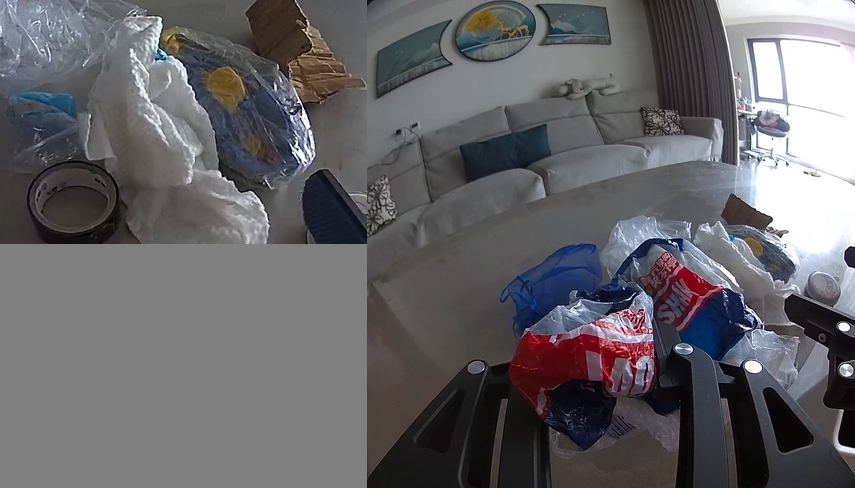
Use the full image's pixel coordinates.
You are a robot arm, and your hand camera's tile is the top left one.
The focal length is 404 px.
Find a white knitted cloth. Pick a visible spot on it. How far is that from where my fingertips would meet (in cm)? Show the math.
Where the fingertips would meet: at (145, 179), depth ~ 12.9 cm
White knitted cloth: at (175, 162), depth ~ 19.2 cm
Forward = object depth - fingertip depth = 19.2 - 12.9 = 6.3 cm
Right of the fingertips ~ 1.5 cm
Down from the fingertips ~ 0.9 cm
Distance = sqrt(forward**2 + right**2 + down**2) = sqrt(6.3**2 + 1.5**2 + 0.9**2) = 6.5 cm
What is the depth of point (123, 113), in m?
0.205
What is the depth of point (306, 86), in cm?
29.3
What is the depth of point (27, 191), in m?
0.218
